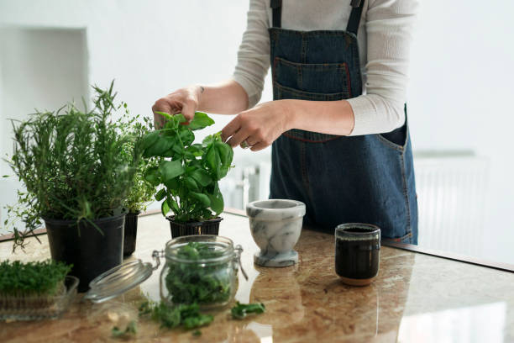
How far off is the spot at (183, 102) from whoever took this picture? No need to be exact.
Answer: 140 centimetres
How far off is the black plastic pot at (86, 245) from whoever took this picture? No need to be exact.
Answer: 107 centimetres
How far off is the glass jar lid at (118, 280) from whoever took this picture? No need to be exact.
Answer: 106 centimetres
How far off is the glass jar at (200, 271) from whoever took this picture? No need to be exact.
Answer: 101 centimetres
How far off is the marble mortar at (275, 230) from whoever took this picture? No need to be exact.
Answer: 120 centimetres
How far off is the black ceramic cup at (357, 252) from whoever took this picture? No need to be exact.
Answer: 112 centimetres
